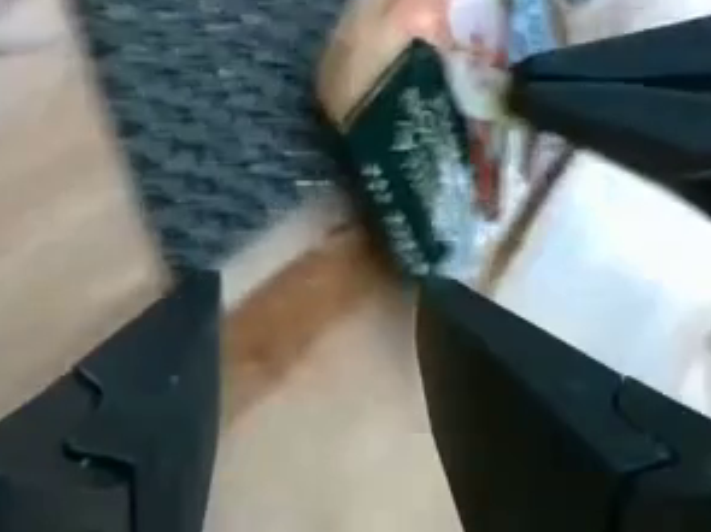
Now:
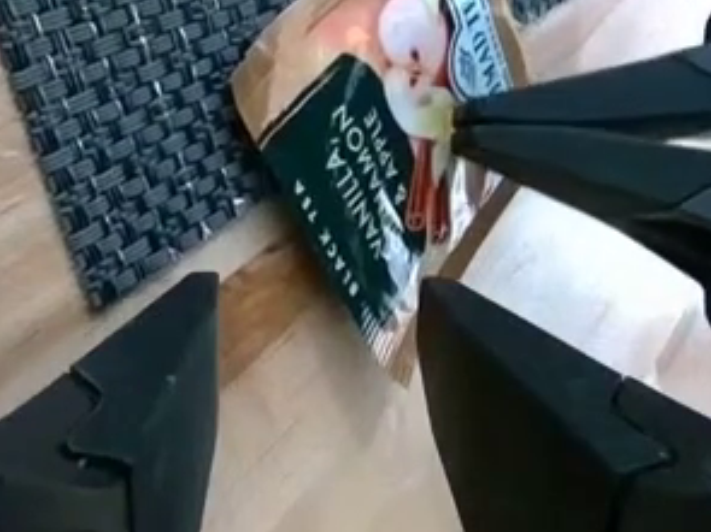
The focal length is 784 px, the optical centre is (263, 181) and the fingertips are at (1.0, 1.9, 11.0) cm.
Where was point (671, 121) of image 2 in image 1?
out of view
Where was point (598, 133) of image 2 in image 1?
[650, 90]
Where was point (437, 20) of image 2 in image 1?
[498, 3]
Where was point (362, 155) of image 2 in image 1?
[433, 138]
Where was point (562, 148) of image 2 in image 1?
[614, 104]
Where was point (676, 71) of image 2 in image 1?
out of view
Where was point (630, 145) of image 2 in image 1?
[682, 101]
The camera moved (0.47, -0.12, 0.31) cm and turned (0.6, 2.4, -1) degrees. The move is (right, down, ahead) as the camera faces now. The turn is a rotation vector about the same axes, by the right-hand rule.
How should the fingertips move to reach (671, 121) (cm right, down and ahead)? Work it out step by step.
In image 1: out of view, so can't triangulate
Depth by eye ≈ 13.1 cm
Right of the camera = (x − centre x) × depth / focal length = (671 − 263) × 13.1 / 784 = 6.8 cm
Down from the camera = (y − centre y) × depth / focal length = (121 − 181) × 13.1 / 784 = -1.0 cm
Offset = (right, down, depth) − fingertips = (6.8, -1.0, 13.1) − (1.0, 1.9, 11.0) = (5.8, -2.9, 2.1) cm
If I closed now, would that point be between the fingertips? no
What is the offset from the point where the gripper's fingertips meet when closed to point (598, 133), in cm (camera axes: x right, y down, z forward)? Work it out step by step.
In image 1: (650, 90)
Lens distortion: too large to triangulate
Depth by eye ≈ 13.2 cm
Right of the camera = (x − centre x) × depth / focal length = (598 − 263) × 13.2 / 784 = 5.6 cm
Down from the camera = (y − centre y) × depth / focal length = (133 − 181) × 13.2 / 784 = -0.8 cm
Offset = (right, down, depth) − fingertips = (5.6, -0.8, 13.2) − (1.0, 1.9, 11.0) = (4.6, -2.7, 2.2) cm
If I closed now, would that point be between the fingertips? no
